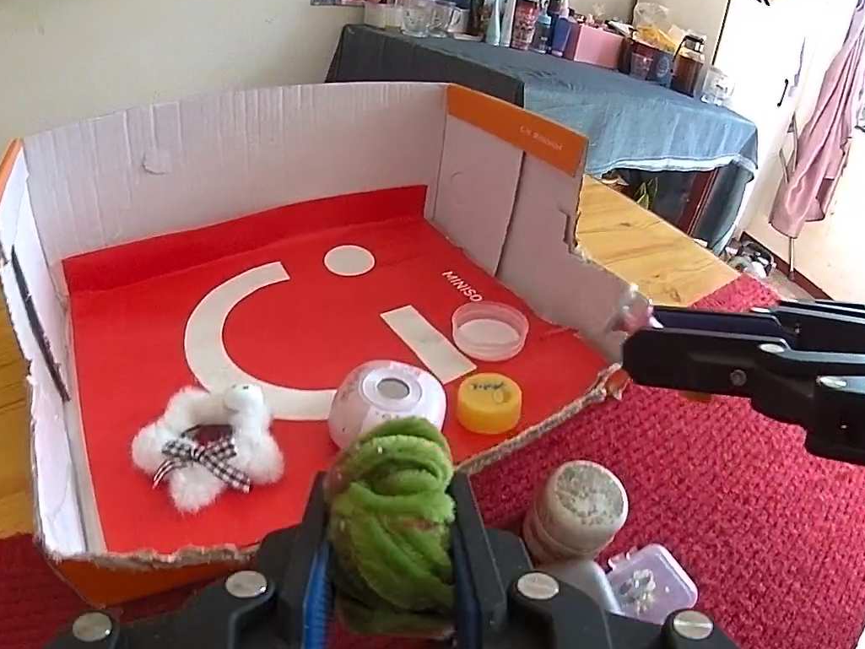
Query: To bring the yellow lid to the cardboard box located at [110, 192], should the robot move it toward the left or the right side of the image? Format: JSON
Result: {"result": "left"}
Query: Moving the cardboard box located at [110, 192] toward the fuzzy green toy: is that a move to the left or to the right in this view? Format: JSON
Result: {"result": "right"}
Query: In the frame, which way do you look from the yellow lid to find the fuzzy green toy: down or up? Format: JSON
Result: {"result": "down"}
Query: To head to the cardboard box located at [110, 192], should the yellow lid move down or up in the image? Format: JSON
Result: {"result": "up"}
